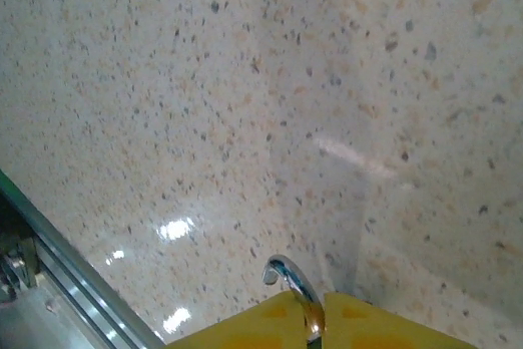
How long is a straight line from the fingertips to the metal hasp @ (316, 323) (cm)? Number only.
0.9

